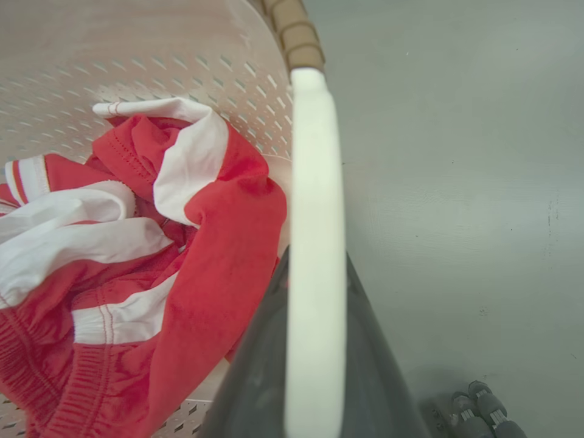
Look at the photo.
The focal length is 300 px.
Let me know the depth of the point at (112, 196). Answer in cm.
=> 18.8
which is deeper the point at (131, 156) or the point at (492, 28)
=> point at (492, 28)
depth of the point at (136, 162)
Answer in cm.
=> 19.0
